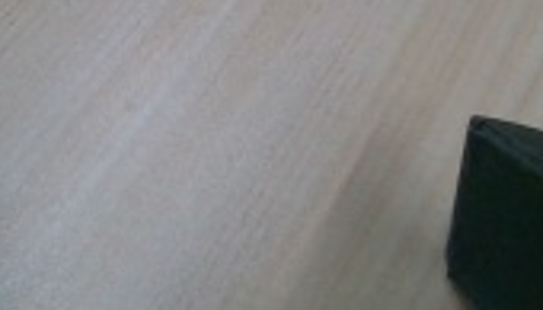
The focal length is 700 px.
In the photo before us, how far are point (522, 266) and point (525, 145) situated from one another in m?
0.01

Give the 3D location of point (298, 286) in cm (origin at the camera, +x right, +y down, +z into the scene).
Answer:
(0.3, 2.0, 11.2)

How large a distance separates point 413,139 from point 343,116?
12 mm

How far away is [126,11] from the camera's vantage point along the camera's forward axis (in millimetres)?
127

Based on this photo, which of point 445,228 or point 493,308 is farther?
point 445,228

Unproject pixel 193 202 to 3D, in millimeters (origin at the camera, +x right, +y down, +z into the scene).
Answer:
(-13, 8, 114)

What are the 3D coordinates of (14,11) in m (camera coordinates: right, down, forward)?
(-0.048, -0.027, 0.122)

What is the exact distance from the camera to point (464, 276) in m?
0.11

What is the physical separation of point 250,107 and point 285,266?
0.094ft

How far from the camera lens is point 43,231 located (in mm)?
106

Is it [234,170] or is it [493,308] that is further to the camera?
[234,170]

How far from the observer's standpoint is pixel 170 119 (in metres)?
0.12

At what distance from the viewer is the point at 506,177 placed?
3.47 inches

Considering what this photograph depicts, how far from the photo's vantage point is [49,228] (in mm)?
107

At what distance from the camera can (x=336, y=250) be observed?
0.380 feet

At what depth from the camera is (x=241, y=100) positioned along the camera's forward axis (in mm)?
124

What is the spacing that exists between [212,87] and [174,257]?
0.105 feet

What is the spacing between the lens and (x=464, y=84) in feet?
0.44

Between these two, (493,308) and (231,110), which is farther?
(231,110)

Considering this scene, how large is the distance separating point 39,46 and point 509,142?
77 mm

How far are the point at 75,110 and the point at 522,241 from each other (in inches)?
2.75
